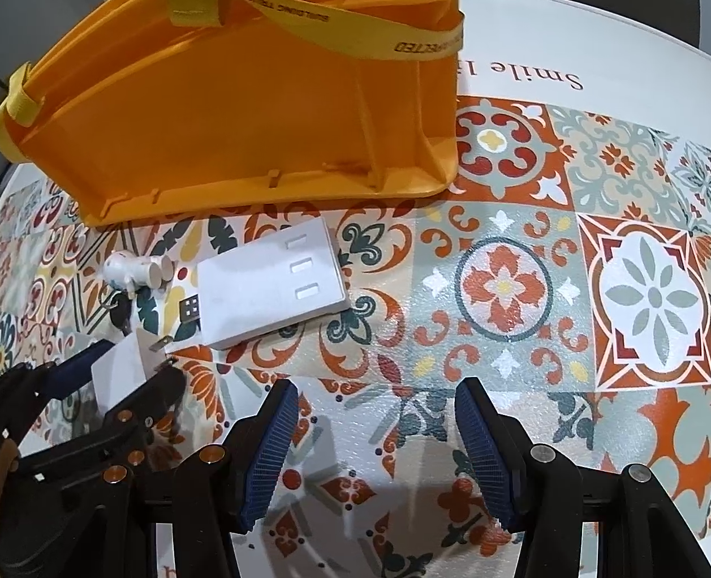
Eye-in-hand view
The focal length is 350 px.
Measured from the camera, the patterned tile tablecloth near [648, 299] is 14 cm away.
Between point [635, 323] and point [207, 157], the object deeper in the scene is point [207, 157].
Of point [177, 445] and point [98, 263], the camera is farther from point [98, 263].
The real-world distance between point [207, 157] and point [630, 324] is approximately 25 cm.
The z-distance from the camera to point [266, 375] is 16 cm.
